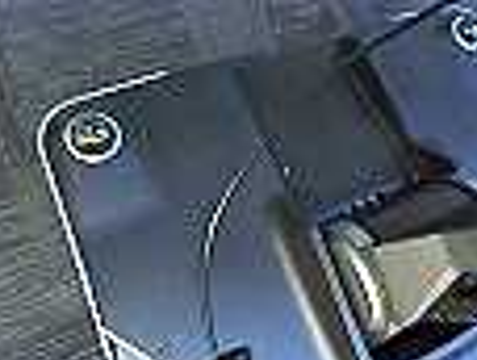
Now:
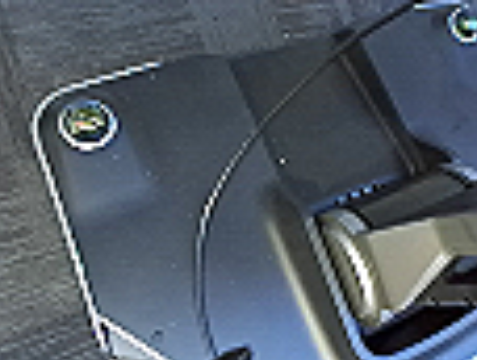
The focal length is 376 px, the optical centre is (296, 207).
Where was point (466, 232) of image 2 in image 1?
[475, 248]
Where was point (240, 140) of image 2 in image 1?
[246, 152]
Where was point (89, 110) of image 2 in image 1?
[94, 123]
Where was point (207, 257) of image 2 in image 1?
[213, 271]
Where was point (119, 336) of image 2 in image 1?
[123, 349]
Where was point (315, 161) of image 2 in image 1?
[320, 170]
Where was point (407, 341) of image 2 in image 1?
[414, 353]
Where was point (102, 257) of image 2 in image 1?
[109, 270]
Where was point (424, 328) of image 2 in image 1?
[431, 341]
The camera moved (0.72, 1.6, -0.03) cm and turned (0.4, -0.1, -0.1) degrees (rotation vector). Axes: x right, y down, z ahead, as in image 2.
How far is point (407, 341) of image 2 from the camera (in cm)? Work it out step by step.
Same point in image 1: (414, 353)
Lens distortion: small
With the camera's turn undone = (414, 353) rotated by (-0.4, 0.1, 0.1) degrees = (415, 356)
Disparity in y = 356 − 341 = 15 px
Pixels from centre = 356 − 207 = 149 px
Depth = (focal length × move down − pixels from centre × move ahead) / disparity = (376 × 1.6 − 149 × (-0.03)) / 15 = (601.6 − (-4.47)) / 15 = 606.07 / 15 = 40.4 cm
